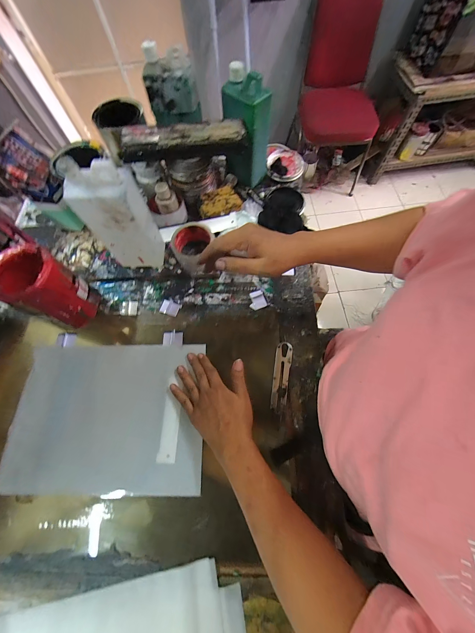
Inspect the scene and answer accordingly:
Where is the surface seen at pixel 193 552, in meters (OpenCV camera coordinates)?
(-0.067, 0.359, 0.358)

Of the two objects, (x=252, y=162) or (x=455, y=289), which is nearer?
(x=455, y=289)

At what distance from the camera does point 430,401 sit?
0.692ft

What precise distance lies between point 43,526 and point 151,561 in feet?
0.611

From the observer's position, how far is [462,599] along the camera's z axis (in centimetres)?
16.0

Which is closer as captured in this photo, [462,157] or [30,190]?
[30,190]

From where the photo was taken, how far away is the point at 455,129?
1.490 metres

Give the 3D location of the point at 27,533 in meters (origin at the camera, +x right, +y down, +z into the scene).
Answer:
(-0.334, 0.346, 0.374)

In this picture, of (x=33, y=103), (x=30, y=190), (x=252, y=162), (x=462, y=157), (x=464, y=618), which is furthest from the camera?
(x=462, y=157)

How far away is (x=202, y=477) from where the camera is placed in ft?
1.365

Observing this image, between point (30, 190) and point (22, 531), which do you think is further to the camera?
point (30, 190)

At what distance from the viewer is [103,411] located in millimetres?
445

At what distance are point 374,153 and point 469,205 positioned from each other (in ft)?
6.128

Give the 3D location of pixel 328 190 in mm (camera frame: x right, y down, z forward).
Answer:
(664, -917, 1716)

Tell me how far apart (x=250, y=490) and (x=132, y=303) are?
1.339ft

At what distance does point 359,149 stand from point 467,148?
27.04 inches

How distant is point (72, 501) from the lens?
0.391 metres

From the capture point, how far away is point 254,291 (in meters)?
0.510

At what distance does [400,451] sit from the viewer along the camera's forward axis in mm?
229

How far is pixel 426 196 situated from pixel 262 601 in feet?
7.298

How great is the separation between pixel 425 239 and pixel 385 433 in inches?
8.85

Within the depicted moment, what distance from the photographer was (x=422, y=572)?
18.6 centimetres

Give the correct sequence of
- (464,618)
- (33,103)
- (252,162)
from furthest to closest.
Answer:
(33,103) → (252,162) → (464,618)
